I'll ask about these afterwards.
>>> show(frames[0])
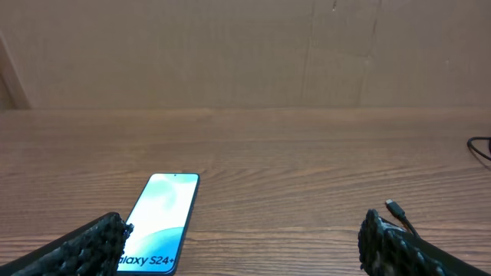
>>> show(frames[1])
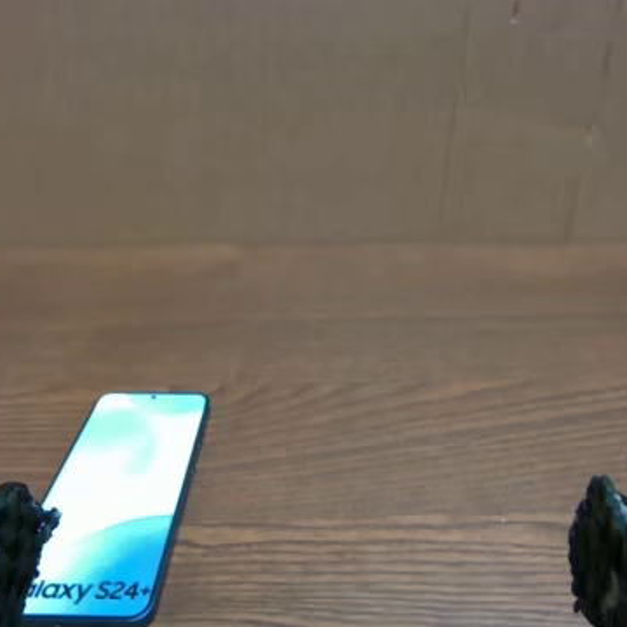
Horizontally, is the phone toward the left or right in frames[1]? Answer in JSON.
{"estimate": "left"}
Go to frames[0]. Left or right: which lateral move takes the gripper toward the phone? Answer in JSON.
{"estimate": "left"}
